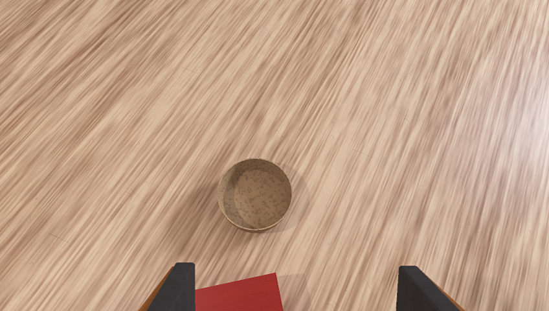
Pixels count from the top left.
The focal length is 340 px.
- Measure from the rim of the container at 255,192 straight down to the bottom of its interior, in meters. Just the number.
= 0.030
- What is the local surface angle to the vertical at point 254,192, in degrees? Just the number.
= 90
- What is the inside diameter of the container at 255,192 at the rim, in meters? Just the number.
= 0.083
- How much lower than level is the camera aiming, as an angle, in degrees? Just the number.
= 66
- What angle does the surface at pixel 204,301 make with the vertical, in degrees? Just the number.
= 90
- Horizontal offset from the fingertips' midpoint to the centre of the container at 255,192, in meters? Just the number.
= 0.115
